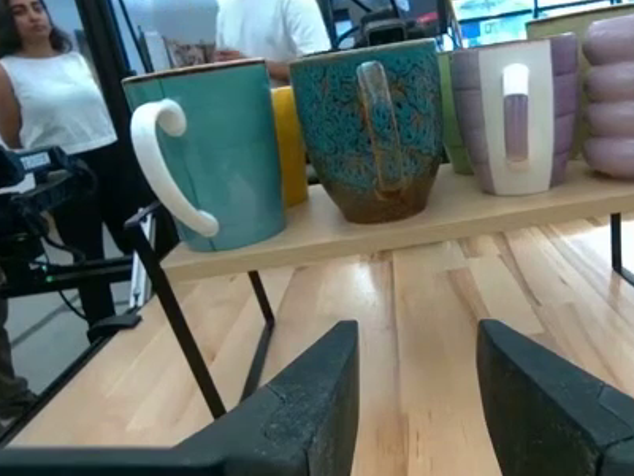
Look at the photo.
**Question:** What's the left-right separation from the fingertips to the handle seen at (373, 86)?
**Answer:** 1.5 cm left

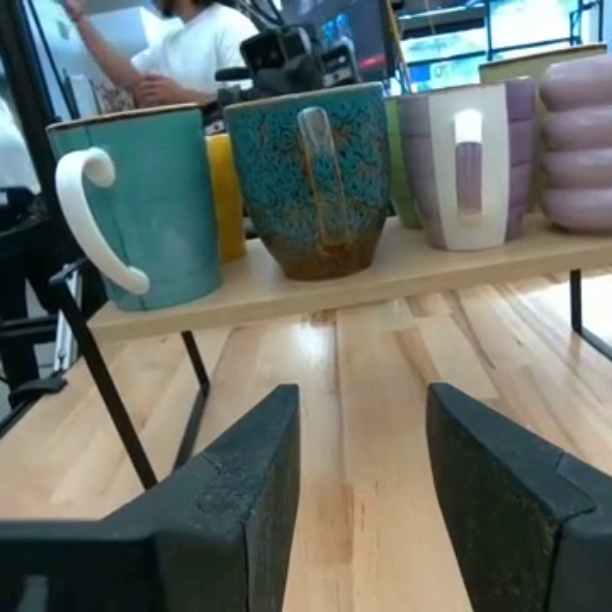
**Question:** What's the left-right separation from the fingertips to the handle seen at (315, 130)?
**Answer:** 1.5 cm left

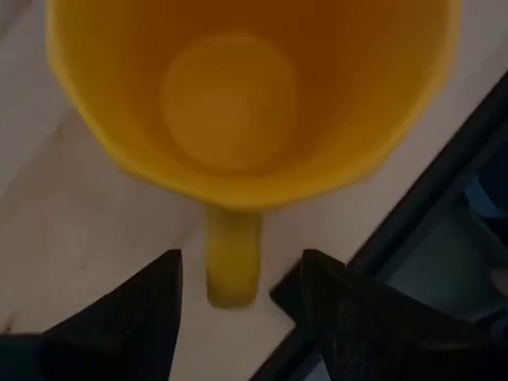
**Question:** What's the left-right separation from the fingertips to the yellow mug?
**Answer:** 0.7 cm right

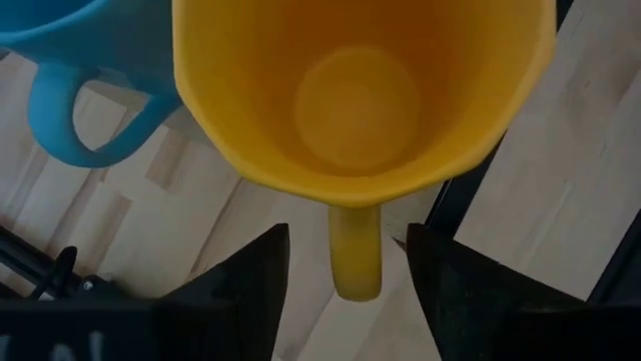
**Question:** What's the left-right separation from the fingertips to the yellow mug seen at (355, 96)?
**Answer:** 0.5 cm right

